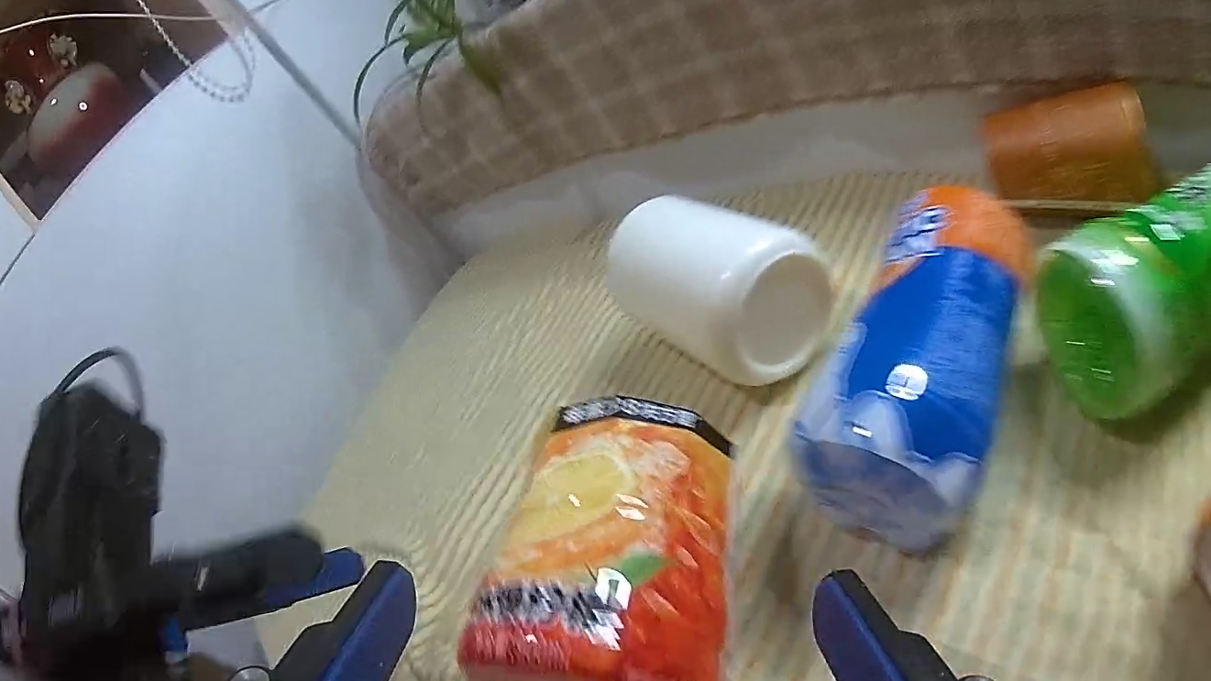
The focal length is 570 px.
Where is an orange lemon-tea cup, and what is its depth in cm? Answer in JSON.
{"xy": [605, 565], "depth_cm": 14.9}
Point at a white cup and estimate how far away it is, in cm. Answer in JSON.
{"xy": [724, 299], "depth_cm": 22.4}
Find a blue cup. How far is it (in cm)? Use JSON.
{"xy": [917, 381], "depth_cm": 14.9}
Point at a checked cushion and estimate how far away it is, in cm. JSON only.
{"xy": [788, 15], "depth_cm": 24.9}
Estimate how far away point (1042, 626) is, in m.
0.134
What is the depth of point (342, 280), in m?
0.559
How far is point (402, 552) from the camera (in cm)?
34.0
